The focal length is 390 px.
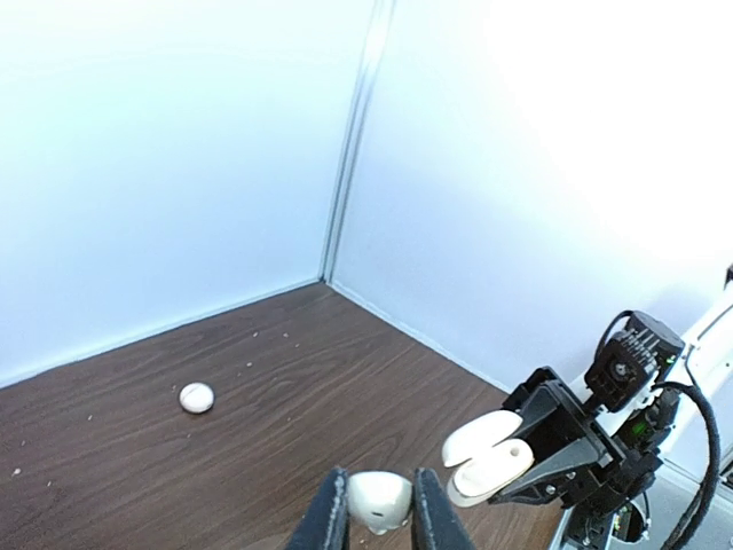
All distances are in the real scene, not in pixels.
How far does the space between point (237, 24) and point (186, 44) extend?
100 millimetres

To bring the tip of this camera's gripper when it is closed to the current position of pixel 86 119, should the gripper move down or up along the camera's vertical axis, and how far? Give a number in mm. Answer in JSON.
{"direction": "up", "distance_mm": 286}

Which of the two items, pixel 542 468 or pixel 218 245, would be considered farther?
pixel 218 245

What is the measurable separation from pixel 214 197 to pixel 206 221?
46mm

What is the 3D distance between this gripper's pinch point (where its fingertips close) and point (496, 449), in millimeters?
132

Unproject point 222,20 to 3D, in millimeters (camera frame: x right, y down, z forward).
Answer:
(-248, -431, 489)

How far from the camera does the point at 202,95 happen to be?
53.5 centimetres

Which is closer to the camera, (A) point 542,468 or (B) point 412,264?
(A) point 542,468

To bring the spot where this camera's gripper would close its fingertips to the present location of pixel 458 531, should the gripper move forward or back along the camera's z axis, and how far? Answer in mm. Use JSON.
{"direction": "back", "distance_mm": 29}

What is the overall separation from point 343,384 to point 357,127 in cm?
56.7

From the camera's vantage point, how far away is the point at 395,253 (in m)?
0.870

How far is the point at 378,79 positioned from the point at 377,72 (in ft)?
0.058

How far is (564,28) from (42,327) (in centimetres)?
101.8

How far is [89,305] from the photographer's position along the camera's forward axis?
1.692 feet

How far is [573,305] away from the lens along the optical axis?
65.2 centimetres

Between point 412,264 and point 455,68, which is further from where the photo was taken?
point 412,264

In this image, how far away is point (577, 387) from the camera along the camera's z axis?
255 mm

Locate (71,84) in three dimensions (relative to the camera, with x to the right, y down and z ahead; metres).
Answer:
(-0.410, -0.272, 0.358)

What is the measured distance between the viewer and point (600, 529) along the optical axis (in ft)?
1.371

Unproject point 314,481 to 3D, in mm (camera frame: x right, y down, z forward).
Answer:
(-79, 251, 449)

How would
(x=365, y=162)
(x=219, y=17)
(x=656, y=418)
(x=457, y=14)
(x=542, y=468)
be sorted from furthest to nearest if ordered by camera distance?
1. (x=365, y=162)
2. (x=457, y=14)
3. (x=219, y=17)
4. (x=656, y=418)
5. (x=542, y=468)

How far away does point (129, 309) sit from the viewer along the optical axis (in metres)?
0.583

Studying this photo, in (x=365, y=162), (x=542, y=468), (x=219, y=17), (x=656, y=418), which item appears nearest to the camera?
(x=542, y=468)

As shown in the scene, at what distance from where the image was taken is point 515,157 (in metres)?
0.657

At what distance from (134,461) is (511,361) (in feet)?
2.274

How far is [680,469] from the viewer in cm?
54.4

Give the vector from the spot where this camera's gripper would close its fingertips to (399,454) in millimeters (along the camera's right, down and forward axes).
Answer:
(32, 188, 427)
